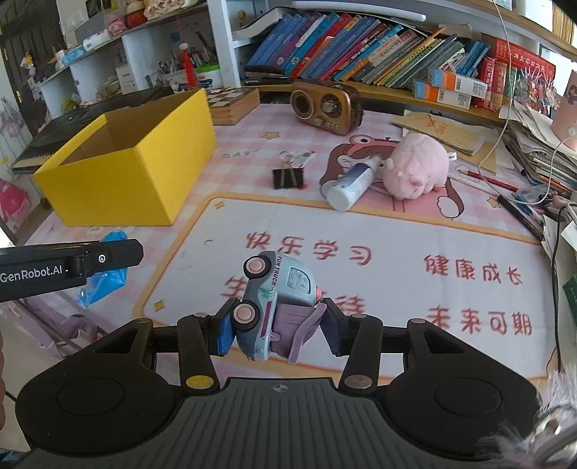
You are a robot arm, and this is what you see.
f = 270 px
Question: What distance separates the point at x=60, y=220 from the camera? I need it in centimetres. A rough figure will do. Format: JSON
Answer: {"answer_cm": 38}

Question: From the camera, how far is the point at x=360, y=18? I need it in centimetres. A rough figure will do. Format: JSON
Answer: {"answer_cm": 45}

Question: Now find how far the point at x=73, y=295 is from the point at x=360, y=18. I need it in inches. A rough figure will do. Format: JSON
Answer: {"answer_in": 30}

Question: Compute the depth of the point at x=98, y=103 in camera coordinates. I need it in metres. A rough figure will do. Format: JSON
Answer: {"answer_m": 0.77}

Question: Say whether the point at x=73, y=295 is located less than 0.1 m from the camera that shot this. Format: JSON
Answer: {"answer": false}

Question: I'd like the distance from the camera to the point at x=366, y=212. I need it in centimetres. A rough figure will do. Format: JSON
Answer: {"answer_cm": 32}

